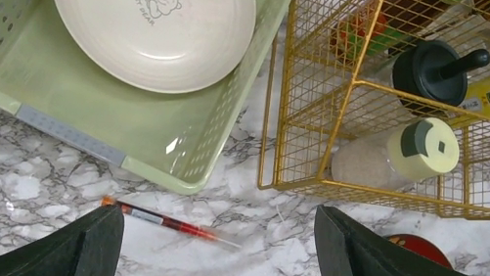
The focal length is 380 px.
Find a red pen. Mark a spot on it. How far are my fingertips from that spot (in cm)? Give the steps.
Where the fingertips would meet: pixel (217, 214), depth: about 14.9 cm
Red pen: pixel (206, 234), depth: about 37.9 cm
Forward = object depth - fingertip depth = 37.9 - 14.9 = 23.0 cm
Right of the fingertips: about -2.1 cm
Down from the fingertips: about 4.8 cm
Distance = sqrt(forward^2 + right^2 + down^2) = sqrt(23.0^2 + (-2.1)^2 + 4.8^2) = 23.6 cm
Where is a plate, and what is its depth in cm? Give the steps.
Position in the image: (156, 0)
Edge pixels: (58, 9), (255, 9)
Span in pixels = 255 - 58 = 197 px
Actual span: about 19.3 cm
Depth = focal length * actual span / span in pixels = 380 * 19.3 / 197 = 37.2 cm
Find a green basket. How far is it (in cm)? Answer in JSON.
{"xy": [7, 49], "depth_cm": 34.1}
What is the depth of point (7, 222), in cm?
32.8
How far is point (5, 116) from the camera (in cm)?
33.8
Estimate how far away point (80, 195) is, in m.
0.350
